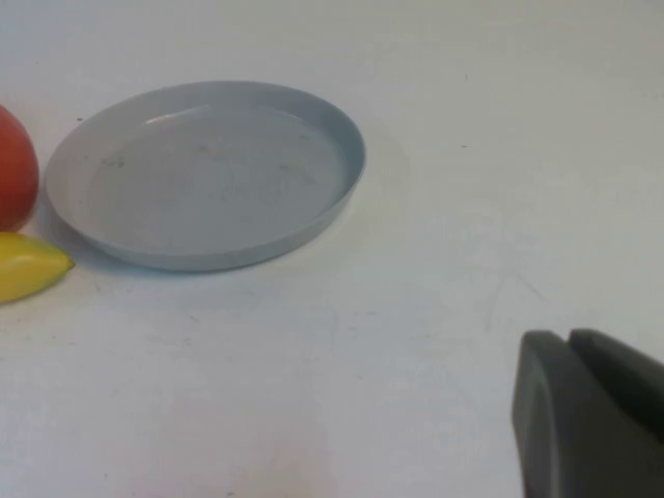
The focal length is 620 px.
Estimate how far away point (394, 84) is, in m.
0.47
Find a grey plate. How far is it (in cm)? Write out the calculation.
Position in the image: (206, 171)
Endpoints: (46, 193), (364, 161)
Apparent size = sqrt((364 - 46)^2 + (193 - 161)^2) = 320 px
Actual size ≈ 18.2 cm
Depth = focal length * actual size / apparent size = 620 * 18.2 / 320 = 35.3 cm
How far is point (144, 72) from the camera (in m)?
0.48
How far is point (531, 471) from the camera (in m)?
0.11
